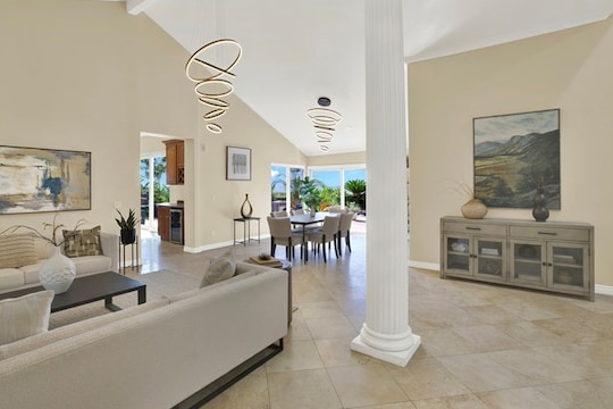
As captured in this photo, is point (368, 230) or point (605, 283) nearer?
point (368, 230)

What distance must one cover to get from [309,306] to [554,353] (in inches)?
89.2

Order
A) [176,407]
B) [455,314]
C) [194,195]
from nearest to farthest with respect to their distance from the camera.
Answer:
[176,407], [455,314], [194,195]

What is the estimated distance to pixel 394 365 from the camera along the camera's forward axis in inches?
106

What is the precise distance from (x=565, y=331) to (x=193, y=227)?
19.9ft

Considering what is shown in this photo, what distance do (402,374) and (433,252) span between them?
3.16 meters

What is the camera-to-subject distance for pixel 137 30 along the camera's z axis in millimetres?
5474

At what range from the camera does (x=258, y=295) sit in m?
2.50

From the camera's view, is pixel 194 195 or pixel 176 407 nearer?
pixel 176 407

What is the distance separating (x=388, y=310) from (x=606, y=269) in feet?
11.3

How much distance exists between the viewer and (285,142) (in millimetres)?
9311

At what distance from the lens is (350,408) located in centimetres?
218

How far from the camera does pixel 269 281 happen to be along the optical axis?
103 inches

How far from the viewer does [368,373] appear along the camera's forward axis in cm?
257

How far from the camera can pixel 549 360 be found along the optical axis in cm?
278

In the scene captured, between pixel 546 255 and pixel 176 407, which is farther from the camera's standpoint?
pixel 546 255

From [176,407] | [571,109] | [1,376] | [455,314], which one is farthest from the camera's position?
[571,109]

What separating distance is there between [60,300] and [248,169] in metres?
5.50

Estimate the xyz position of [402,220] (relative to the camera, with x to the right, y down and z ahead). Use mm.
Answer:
(793, 132, 2773)

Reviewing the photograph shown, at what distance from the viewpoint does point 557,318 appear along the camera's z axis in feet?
11.8

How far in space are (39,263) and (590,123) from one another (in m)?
7.11

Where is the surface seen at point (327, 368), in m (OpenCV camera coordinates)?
(0.16, 1.27, 2.61)

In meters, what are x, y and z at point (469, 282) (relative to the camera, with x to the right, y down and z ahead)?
(2.29, 1.09, 4.78)
